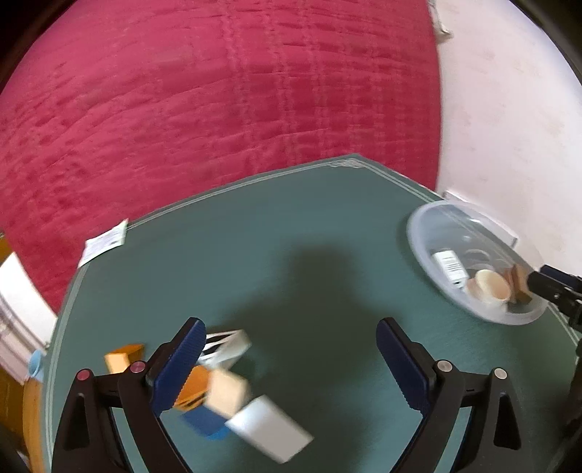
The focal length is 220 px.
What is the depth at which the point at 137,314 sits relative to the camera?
235mm

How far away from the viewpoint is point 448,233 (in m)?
0.273

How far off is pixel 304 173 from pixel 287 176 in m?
0.040

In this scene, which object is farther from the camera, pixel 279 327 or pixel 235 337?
pixel 279 327

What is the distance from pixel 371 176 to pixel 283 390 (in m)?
0.444

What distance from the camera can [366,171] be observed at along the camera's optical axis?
469 mm

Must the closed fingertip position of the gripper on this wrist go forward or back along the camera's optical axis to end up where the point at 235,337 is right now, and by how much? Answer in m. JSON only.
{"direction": "forward", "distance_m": 0.045}

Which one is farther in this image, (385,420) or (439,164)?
(439,164)

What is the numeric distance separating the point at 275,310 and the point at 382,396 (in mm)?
133

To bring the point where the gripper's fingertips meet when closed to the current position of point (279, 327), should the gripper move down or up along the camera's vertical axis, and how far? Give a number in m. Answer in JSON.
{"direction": "down", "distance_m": 0.034}

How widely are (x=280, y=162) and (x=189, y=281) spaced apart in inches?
16.22

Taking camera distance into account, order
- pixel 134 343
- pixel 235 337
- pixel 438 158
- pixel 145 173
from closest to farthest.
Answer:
pixel 235 337 < pixel 134 343 < pixel 145 173 < pixel 438 158

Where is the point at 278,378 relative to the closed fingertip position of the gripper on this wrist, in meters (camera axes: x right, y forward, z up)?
(-0.012, 0.039, -0.069)

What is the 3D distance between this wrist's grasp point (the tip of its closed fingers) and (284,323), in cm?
8.8

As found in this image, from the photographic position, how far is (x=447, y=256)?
0.704 feet

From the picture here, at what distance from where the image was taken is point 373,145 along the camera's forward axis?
24.31 inches

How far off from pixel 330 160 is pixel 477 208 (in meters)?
0.388

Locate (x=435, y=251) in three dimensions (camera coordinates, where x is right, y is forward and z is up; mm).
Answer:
(187, 251, 6)

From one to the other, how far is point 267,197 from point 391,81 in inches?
22.78

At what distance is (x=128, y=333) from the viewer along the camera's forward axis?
213 mm

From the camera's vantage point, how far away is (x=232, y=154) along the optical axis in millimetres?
499

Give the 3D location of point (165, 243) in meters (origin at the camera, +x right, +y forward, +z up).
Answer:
(-0.223, 0.348, 0.022)

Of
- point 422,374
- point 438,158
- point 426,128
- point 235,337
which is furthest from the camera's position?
point 438,158

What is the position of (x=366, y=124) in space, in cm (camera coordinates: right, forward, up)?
(22.6, 57.3, 39.9)

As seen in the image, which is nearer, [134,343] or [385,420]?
[385,420]

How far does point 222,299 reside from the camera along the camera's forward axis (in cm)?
24.4

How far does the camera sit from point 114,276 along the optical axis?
30.1 centimetres
